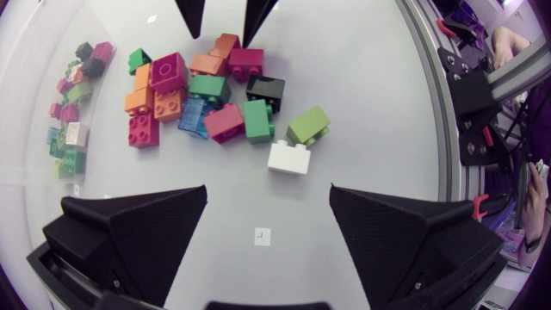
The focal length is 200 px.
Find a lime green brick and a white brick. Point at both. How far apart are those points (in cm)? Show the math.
Lime green brick: pixel (307, 127), depth ≈ 15.7 cm
White brick: pixel (288, 158), depth ≈ 15.3 cm
Gap in the image plane ≈ 3.0 cm
Depth gap = 15.7 − 15.3 = 0.4 cm
Distance = √(gap in the image plane² + depth gap²) = √(3.0² + 0.4²) = 3.0 cm
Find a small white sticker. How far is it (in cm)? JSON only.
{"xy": [262, 236], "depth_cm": 17.0}
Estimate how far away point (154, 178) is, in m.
0.183
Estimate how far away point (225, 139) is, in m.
0.185
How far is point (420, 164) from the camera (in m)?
0.178
